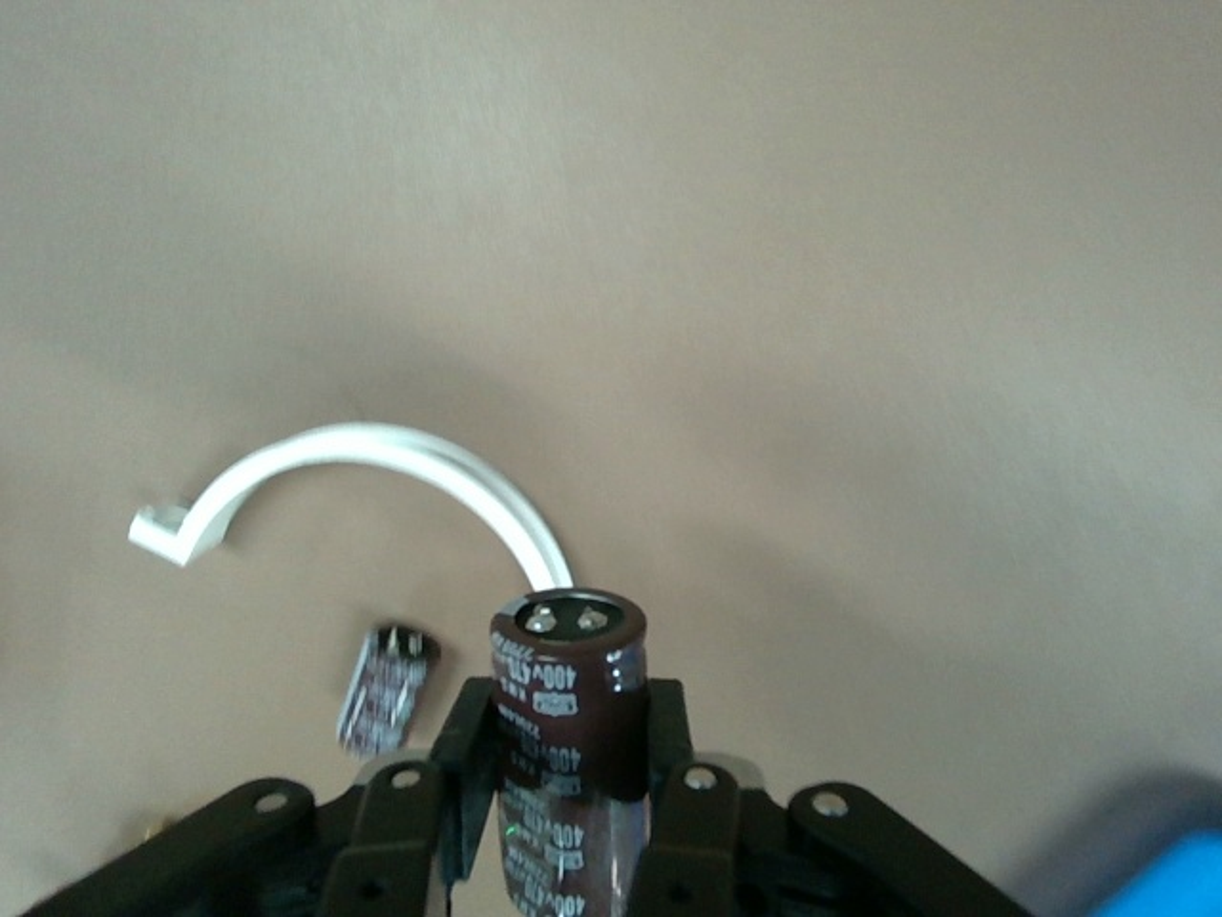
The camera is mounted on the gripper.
How far is the dark brown capacitor at (568, 698) to the small dark component at (388, 684)?
=> About 174 mm
To grasp the small dark component at (388, 684), what opening width is needed?
=> About 27 mm
Need the small dark component at (388, 684)'s length.
=> About 53 mm
Now determine: the dark brown capacitor at (568, 698) or the small dark component at (388, 684), which is farther from the camera?
=> The small dark component
